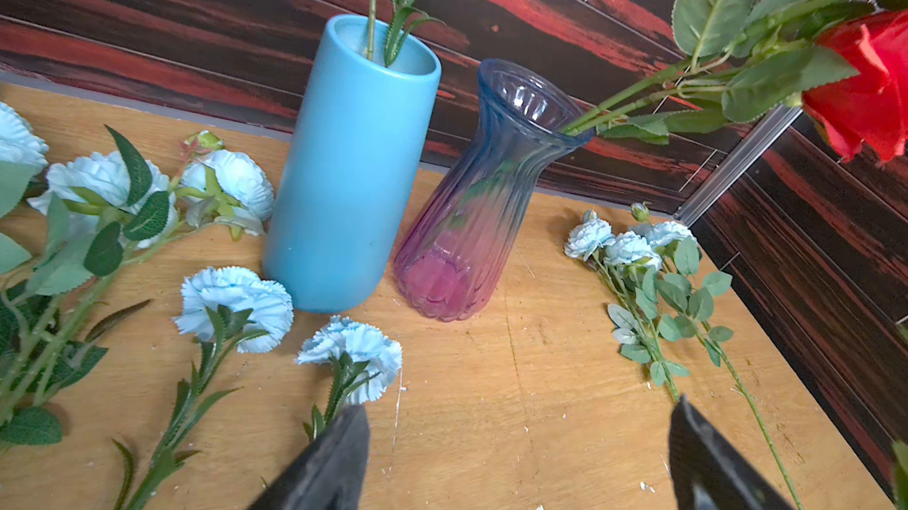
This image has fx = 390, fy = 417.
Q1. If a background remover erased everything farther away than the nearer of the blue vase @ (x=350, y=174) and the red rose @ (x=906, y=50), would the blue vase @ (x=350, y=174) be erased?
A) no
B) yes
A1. B

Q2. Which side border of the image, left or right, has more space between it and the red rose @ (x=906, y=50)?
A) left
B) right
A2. A

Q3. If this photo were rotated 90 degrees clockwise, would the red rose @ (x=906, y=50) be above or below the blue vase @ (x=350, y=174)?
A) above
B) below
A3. B

